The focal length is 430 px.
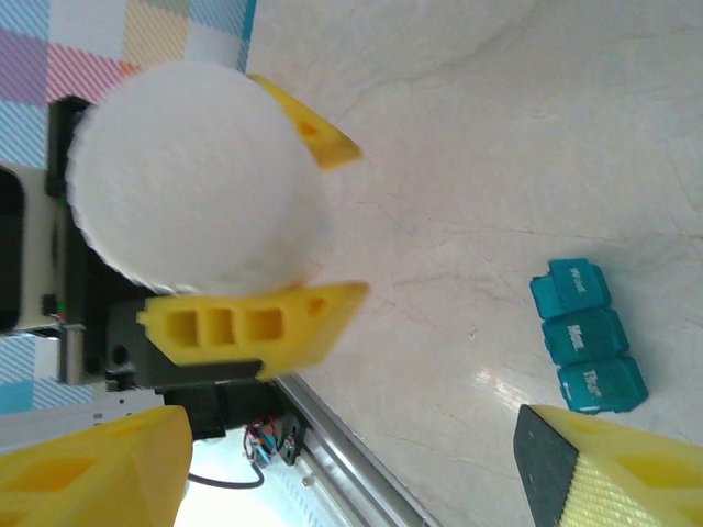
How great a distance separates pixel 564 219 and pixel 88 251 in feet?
0.89

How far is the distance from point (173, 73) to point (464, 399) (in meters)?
0.33

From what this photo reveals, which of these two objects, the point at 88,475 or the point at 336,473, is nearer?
the point at 88,475

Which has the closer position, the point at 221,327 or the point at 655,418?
the point at 221,327

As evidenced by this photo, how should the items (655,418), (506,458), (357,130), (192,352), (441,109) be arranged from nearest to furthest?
(192,352), (655,418), (506,458), (441,109), (357,130)

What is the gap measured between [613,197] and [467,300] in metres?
0.13

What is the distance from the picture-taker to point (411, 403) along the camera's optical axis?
0.39 m

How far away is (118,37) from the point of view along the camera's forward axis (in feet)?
2.01

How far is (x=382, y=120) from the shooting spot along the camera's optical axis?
1.389ft

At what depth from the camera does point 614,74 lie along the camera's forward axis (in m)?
0.26

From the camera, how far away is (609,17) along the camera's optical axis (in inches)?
10.44

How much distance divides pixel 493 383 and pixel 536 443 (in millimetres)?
257

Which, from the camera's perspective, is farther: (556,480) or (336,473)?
(336,473)

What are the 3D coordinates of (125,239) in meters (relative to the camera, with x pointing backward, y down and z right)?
(-0.072, -0.004, -0.037)

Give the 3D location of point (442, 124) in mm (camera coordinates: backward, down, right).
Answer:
(-366, -119, 81)

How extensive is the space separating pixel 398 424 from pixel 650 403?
211mm

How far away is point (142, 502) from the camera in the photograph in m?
0.07

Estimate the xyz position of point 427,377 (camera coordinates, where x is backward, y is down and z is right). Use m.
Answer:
(-0.373, 0.097, 0.071)

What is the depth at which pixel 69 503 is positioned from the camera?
0.185 ft

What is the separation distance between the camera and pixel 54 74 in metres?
0.58

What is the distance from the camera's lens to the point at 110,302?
5.50 inches

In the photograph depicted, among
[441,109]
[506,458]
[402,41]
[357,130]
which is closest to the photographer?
[506,458]

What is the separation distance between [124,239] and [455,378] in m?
0.32
